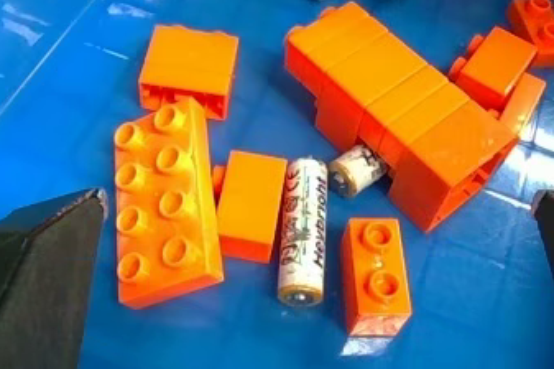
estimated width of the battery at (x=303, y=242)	12 mm
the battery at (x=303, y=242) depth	182 mm
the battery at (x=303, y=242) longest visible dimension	44 mm
